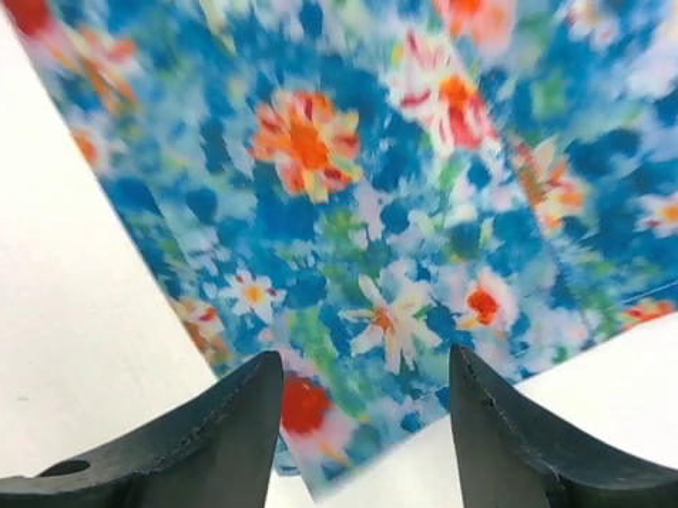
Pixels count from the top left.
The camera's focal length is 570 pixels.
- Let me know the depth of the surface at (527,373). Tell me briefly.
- About 22.2 centimetres from the camera.
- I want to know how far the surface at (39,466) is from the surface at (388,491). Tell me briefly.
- Estimated: 15.0 centimetres.
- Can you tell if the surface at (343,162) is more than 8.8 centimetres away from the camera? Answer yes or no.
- Yes
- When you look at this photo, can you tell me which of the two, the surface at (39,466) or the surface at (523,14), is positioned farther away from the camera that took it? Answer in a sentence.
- The surface at (39,466) is more distant.
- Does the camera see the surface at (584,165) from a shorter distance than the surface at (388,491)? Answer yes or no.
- Yes
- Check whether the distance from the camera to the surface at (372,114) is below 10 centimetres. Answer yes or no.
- No
